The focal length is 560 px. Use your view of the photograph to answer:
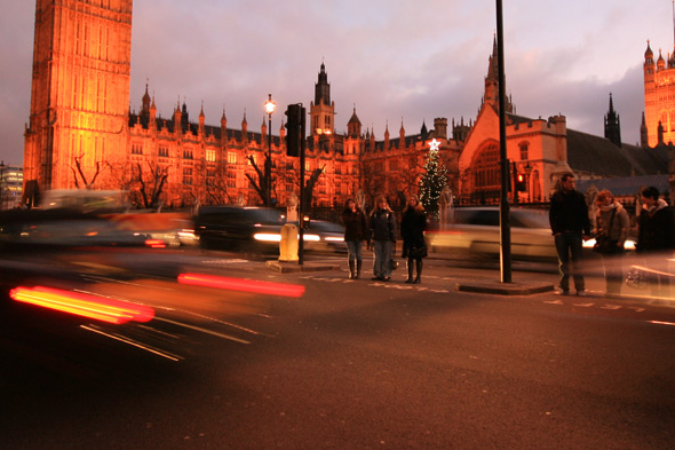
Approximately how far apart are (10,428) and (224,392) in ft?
4.29

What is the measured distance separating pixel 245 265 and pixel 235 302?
260 inches

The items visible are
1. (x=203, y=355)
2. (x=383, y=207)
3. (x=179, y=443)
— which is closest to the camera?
(x=179, y=443)

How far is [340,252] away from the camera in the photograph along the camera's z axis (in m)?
20.7

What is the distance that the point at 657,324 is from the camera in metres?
6.46

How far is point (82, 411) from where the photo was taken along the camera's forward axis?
3828 millimetres

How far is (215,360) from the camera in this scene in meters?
5.15

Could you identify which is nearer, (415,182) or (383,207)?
(383,207)

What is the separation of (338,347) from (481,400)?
1894 mm

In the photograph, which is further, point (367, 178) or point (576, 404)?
point (367, 178)

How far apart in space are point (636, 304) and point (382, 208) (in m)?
5.18

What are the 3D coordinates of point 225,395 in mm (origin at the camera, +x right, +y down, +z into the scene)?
(-778, 1188, 4113)

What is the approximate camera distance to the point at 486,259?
1435cm

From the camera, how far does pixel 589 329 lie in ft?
20.4

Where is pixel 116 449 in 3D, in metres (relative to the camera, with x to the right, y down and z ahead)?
(-1.18, 1.19, 3.19)

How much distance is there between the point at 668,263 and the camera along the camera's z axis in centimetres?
783

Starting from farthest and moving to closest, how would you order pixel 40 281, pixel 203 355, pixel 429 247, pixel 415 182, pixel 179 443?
pixel 415 182 → pixel 429 247 → pixel 40 281 → pixel 203 355 → pixel 179 443

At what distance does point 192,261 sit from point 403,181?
233 feet

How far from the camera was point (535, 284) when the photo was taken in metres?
9.72

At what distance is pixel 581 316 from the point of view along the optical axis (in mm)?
7010

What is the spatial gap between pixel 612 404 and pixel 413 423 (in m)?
1.39

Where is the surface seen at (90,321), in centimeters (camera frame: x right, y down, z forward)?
(-300, 115, 711)

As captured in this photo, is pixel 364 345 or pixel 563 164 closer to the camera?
pixel 364 345
